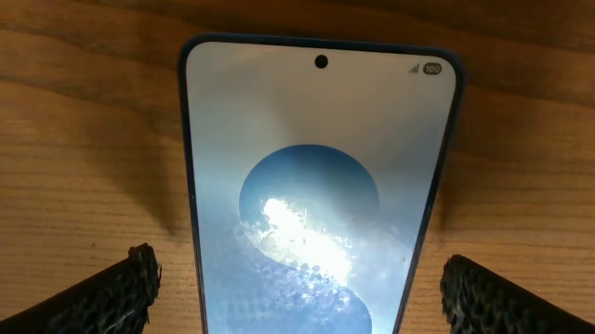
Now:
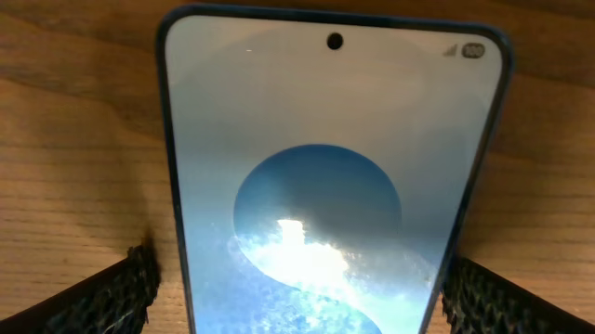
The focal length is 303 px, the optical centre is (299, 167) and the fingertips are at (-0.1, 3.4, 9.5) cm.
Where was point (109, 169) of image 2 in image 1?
[134, 165]
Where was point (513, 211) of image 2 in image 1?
[479, 201]
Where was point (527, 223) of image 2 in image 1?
[492, 212]
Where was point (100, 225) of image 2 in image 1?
[126, 214]
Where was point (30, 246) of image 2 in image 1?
[65, 232]
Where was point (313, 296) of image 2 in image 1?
[306, 275]
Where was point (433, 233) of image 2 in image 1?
[407, 220]
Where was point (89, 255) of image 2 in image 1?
[114, 240]
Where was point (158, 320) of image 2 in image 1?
[172, 299]
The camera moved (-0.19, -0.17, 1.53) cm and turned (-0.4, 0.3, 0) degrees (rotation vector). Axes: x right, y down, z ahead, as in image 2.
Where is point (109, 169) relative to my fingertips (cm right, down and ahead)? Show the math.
Match in image 1: (134, 165)
Lens distortion: small
With the camera's turn undone = (134, 165) rotated by (0.4, -0.3, 0) degrees = (132, 163)
Disparity in x = 132 - 109 = 23 px
Pixels from centre = 132 - 299 = -167 px
Depth = (focal length * move right - pixels from centre * move ahead) / disparity = (303 * (-0.19) - (-167) * 1.53) / 23 = (-57.57 - (-255.51)) / 23 = 197.94 / 23 = 8.6 cm
Right of the camera = (x - centre x) * depth / focal length = (109 - 299) * 8.6 / 303 = -5.4 cm
Down from the camera = (y - centre y) * depth / focal length = (169 - 167) * 8.6 / 303 = 0.1 cm
From the fingertips = (right, down, depth) - fingertips = (-5.4, 0.1, 8.6) - (-0.1, 3.4, 9.5) = (-5.3, -3.3, -0.9) cm
Between the fingers? no
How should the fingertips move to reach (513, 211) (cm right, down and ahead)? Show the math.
Match in image 1: (479, 201)
Lens distortion: small
With the camera's turn undone = (479, 201) rotated by (0.4, -0.3, 0) degrees = (477, 199)
Disparity in x = 477 - 513 = -36 px
Pixels from centre = 477 - 299 = 178 px
Depth = (focal length * move right - pixels from centre * move ahead) / disparity = (303 * (-0.19) - 178 * 1.53) / (-36) = (-57.57 - 272.34) / (-36) = -329.91 / (-36) = 9.2 cm
Right of the camera = (x - centre x) * depth / focal length = (513 - 299) * 9.2 / 303 = 6.5 cm
Down from the camera = (y - centre y) * depth / focal length = (211 - 167) * 9.2 / 303 = 1.3 cm
From the fingertips = (right, down, depth) - fingertips = (6.5, 1.3, 9.2) - (-0.1, 3.4, 9.5) = (6.6, -2.1, -0.3) cm
Between the fingers? no
